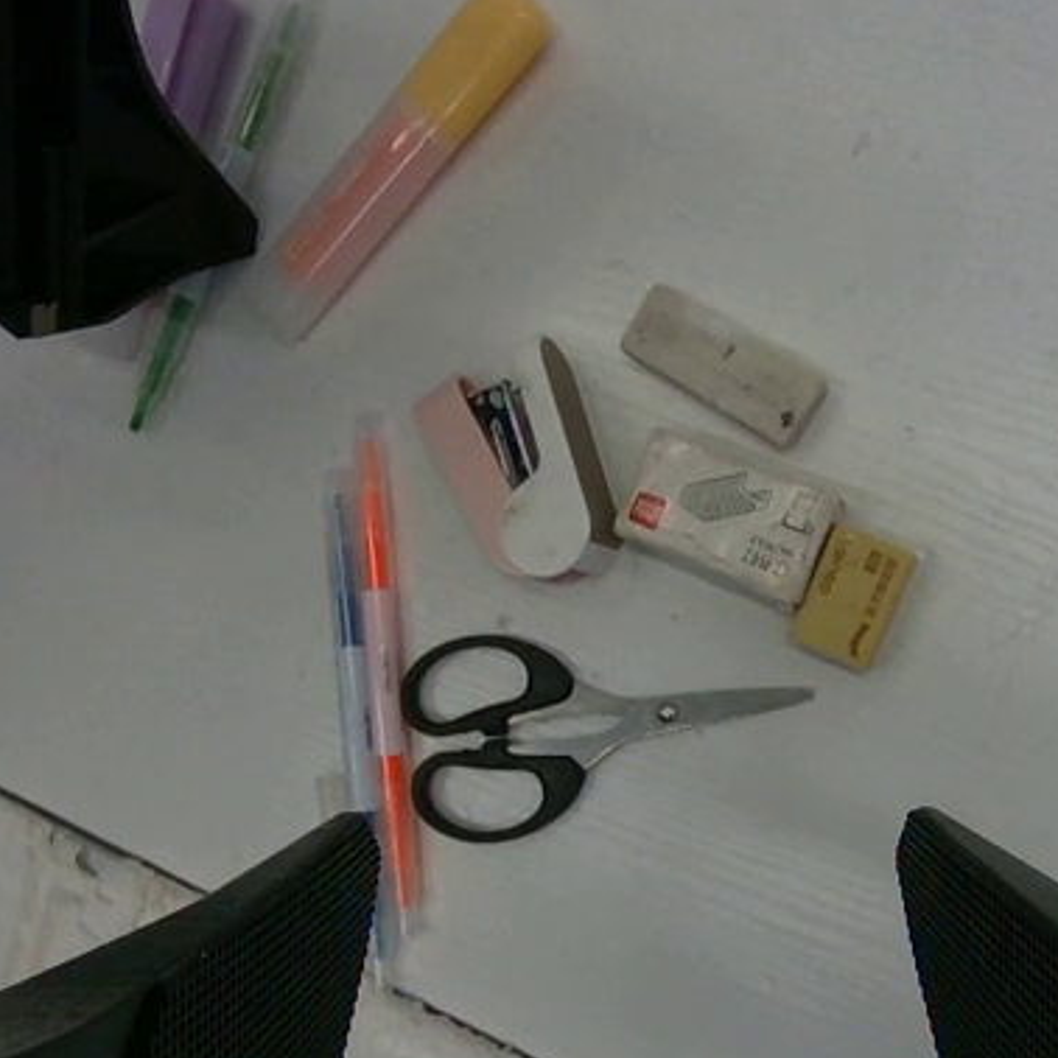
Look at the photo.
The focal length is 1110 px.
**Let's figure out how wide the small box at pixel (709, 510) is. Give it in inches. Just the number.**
1.2

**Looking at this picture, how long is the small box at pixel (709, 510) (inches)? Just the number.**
2.0

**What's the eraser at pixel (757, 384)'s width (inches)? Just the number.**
0.9

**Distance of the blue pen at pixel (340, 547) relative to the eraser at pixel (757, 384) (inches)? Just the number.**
5.2

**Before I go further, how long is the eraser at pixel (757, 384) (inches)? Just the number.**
2.2

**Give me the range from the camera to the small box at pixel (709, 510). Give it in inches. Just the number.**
11.2

